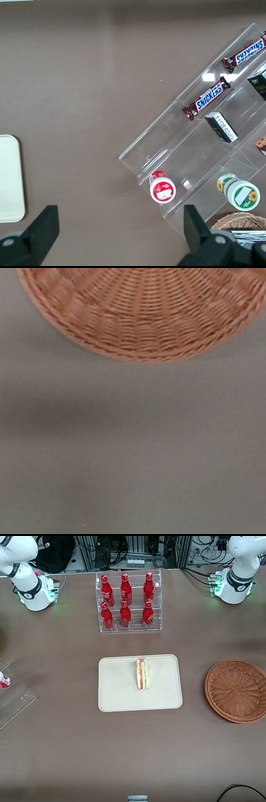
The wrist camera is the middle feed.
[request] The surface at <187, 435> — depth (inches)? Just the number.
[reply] 25.5
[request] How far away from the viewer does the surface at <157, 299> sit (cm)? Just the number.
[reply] 56.9
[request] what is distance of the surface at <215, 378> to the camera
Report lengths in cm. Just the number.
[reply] 61.9
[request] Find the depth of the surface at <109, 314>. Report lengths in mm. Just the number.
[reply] 572
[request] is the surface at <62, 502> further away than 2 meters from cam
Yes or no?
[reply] No.
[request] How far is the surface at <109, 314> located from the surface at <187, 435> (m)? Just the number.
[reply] 0.188
